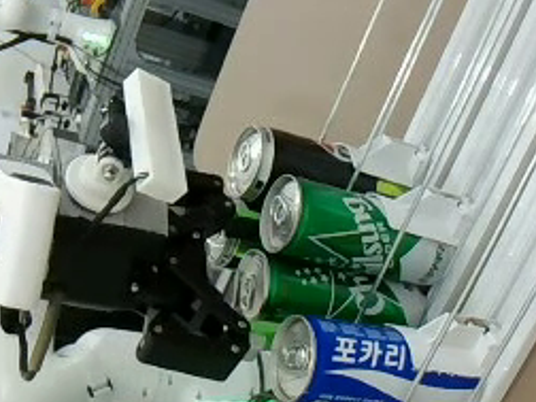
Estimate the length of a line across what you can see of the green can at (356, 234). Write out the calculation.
Physical size ≈ 5.0 cm
Edge pixels: (347, 271), (366, 197)
Size in pixels = √((366 - 347)² + (271 - 197)²) = 76 px
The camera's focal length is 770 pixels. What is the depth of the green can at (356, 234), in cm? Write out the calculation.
Depth = focal length × physical size / size in pixels = 770 × 5.0 / 76 = 50.7 cm
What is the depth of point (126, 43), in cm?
240.2
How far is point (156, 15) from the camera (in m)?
2.854
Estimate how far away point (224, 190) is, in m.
0.556
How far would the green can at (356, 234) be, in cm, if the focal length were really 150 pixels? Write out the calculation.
Depth = focal length × physical size / size in pixels = 150 × 5.0 / 76 = 9.9 cm
